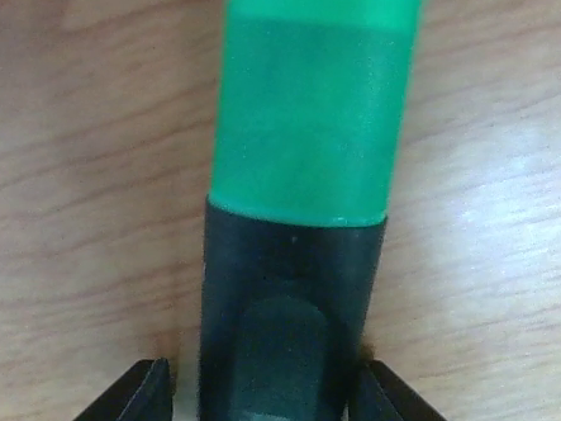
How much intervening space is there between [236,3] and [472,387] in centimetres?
8.1

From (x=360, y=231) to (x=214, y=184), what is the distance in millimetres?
22

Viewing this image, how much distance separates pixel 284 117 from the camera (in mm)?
65

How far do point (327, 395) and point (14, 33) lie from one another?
0.253ft

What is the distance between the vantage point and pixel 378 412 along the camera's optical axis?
0.265 feet

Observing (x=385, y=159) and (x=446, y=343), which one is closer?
(x=385, y=159)

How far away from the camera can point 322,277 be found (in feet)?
0.238

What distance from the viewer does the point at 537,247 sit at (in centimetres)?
8.8

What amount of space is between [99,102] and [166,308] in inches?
1.53

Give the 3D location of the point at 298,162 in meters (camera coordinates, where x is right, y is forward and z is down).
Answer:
(0.002, 0.067, -0.006)

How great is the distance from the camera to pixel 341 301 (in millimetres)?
75

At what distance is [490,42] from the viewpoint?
0.077 metres

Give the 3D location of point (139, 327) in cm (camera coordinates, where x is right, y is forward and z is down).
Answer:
(-2.7, 9.3, 2.2)

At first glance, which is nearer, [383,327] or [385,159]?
[385,159]

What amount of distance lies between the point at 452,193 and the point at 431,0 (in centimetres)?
3.1

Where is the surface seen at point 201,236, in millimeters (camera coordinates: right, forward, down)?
(-14, 87, 5)

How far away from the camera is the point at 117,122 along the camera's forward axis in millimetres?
81

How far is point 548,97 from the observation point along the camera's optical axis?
8.0 cm

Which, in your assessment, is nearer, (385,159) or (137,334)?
(385,159)

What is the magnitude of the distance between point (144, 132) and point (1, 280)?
40 millimetres

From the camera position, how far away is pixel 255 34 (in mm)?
63
